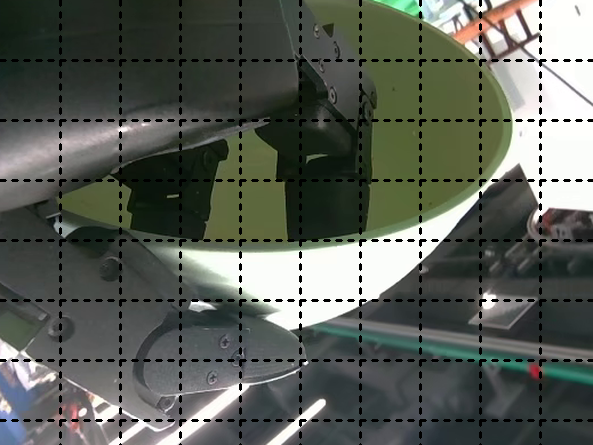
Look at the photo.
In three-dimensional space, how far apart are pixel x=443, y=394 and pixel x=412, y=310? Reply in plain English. Around 1.23 meters.
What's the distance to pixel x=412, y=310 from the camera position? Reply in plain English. That's 4.97 meters.
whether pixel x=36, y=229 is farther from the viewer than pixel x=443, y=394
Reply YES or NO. NO.
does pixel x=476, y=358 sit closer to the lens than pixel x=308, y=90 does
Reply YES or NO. NO.
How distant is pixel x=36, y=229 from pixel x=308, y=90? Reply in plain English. approx 0.07 meters
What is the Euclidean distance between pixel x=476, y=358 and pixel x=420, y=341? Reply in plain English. approx 0.64 meters
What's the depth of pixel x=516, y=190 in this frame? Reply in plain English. Looks like 5.55 meters.
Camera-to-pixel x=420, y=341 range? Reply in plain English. I'd say 4.28 meters.
